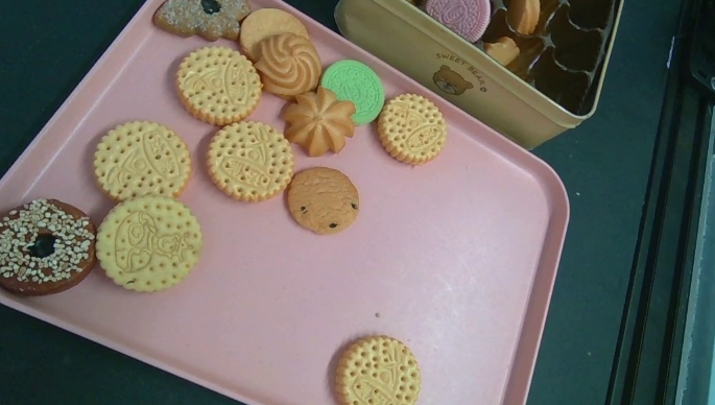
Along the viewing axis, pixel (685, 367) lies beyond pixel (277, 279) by 0.078m.
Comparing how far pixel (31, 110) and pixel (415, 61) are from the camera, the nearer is pixel (31, 110).
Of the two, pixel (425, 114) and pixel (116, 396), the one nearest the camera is pixel (116, 396).
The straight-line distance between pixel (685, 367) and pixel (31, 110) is 0.461m.
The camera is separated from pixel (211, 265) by 0.245m.
